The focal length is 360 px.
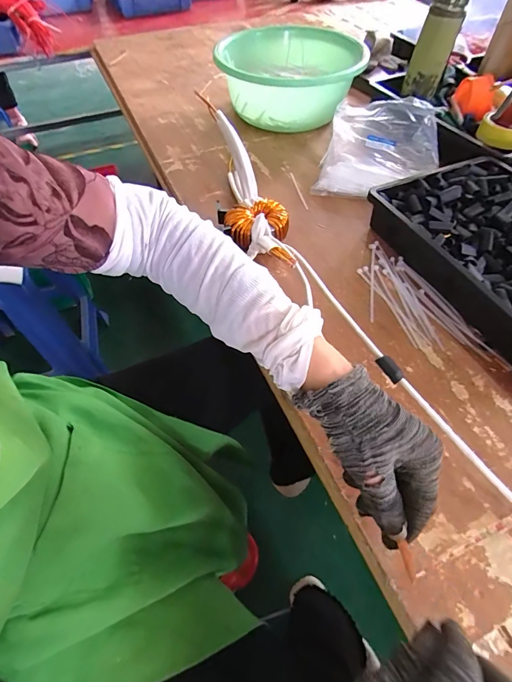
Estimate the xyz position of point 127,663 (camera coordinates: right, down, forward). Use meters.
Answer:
(-0.134, 0.334, 0.382)

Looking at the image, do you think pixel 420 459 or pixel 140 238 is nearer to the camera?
pixel 420 459

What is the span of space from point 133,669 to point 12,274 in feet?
2.426

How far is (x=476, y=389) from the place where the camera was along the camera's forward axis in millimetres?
420

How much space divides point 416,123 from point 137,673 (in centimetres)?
88.4

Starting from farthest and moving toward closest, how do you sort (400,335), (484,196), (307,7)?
(307,7), (484,196), (400,335)

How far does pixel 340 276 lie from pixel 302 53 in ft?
2.098

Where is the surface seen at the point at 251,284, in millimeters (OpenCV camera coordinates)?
(-3, -46, 290)

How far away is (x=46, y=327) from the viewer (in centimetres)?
95.4

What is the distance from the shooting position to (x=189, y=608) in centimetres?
43.0

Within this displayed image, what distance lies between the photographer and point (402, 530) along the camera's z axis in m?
0.261

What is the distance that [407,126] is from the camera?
65.2 centimetres

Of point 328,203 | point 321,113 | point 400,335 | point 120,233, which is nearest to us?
point 120,233

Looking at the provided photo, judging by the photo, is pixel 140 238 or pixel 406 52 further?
pixel 406 52

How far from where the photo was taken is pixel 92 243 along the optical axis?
276 millimetres

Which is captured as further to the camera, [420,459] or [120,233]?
[120,233]

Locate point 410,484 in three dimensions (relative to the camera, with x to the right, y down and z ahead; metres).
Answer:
(0.107, 0.100, 0.255)

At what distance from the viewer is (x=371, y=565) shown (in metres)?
0.331

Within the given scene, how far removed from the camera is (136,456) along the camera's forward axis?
1.525 feet

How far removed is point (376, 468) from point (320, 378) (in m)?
0.068

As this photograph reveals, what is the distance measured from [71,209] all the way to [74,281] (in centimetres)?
111.8

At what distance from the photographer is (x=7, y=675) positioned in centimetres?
32.2

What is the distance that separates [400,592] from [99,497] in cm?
29.9
